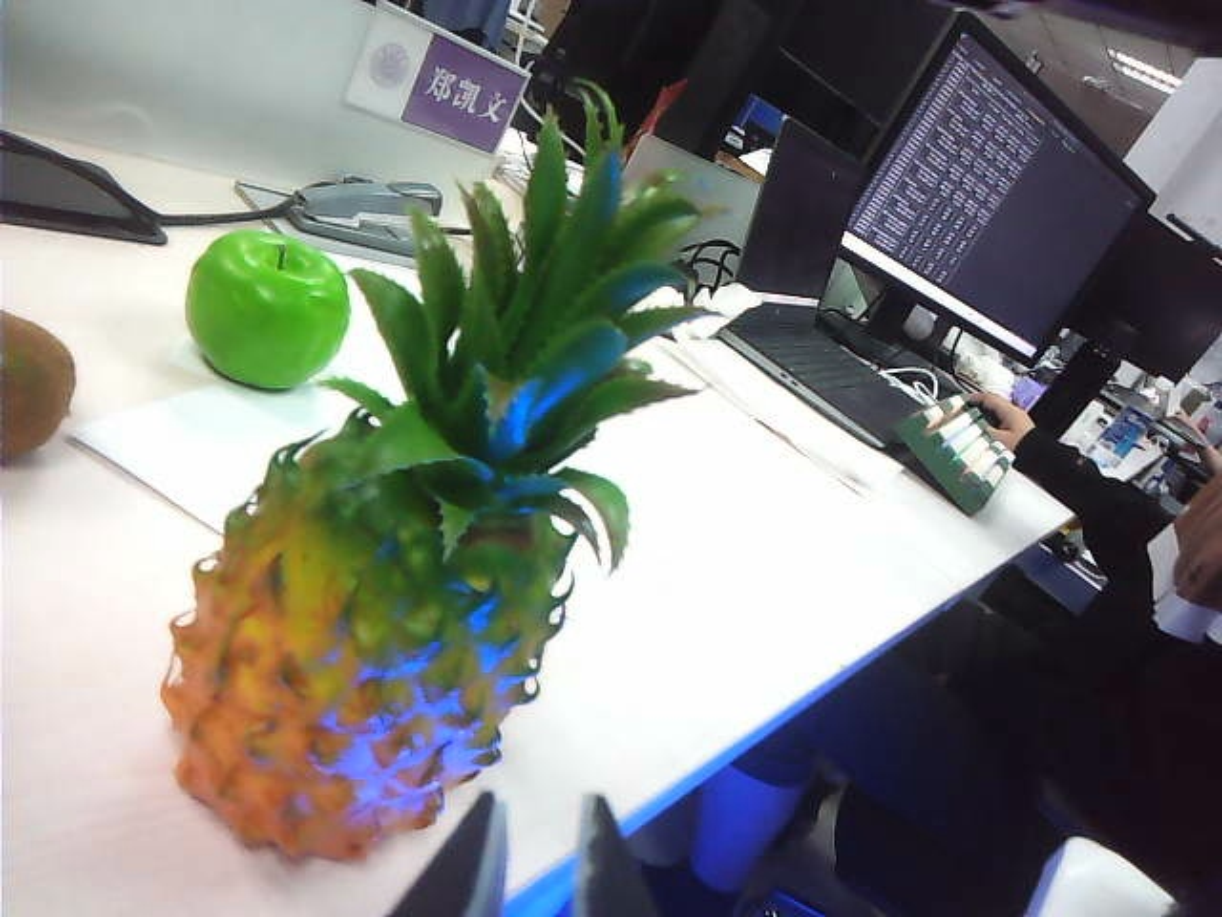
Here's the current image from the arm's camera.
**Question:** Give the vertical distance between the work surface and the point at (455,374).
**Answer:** 6 inches.

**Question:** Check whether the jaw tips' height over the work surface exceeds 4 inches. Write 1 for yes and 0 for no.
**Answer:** 1.

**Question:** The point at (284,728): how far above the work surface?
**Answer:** 2 inches.

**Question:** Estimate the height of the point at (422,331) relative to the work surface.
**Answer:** 6 inches.

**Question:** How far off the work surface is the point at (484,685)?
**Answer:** 3 inches.

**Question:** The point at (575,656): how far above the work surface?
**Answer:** 0 inches.

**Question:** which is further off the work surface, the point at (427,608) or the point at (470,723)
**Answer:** The point at (427,608).

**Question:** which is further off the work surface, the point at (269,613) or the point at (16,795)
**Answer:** The point at (269,613).

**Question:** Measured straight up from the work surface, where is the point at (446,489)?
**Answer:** 5 inches.

